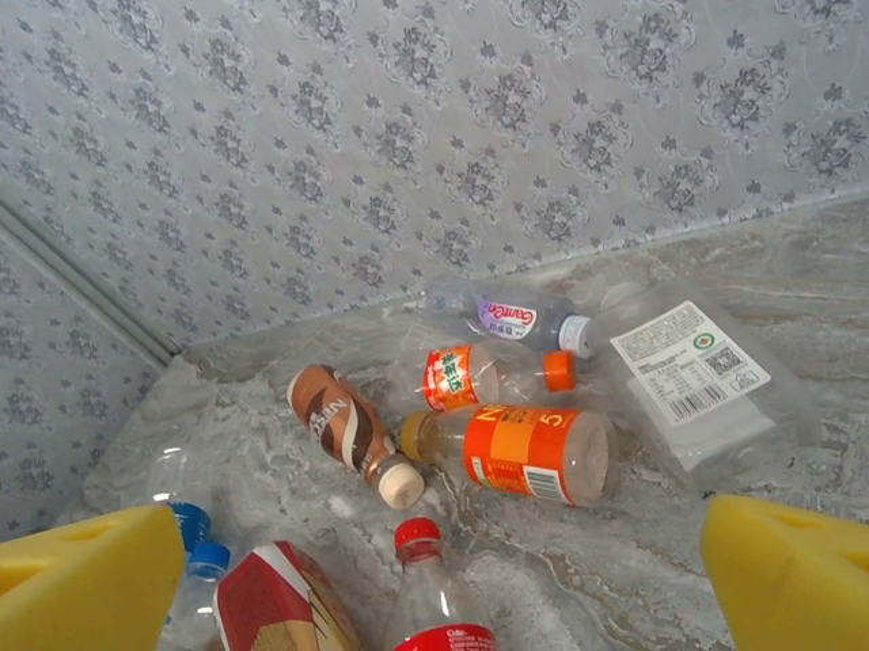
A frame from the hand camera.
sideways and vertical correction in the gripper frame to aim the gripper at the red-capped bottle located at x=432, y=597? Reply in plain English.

In the tool frame, pointing the fingers straight at the red-capped bottle located at x=432, y=597 calls for a shift of 0.3 cm left and 19.9 cm down.

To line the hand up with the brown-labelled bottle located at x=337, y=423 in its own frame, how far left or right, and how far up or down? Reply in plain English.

To line the gripper up with the brown-labelled bottle located at x=337, y=423 in its own frame, it should move 8.1 cm left and 18.6 cm down.

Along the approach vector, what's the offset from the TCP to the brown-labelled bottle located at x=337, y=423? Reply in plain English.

The approach-axis offset between the TCP and the brown-labelled bottle located at x=337, y=423 is 29.1 cm.

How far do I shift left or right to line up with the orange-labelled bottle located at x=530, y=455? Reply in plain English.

To line the gripper up with the orange-labelled bottle located at x=530, y=455, it needs to move 5.7 cm right.

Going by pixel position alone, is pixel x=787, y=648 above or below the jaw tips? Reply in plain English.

In the image, pixel x=787, y=648 is below the jaw tips.

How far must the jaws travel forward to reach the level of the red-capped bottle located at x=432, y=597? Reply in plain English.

Ignoring sideways offset, the red-capped bottle located at x=432, y=597 is ahead of the fingertips along the gripper's axis by 13.9 cm.

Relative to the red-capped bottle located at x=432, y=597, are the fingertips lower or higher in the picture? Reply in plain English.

In the picture, the fingertips appear higher than the red-capped bottle located at x=432, y=597.

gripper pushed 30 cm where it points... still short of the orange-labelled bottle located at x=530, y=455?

No

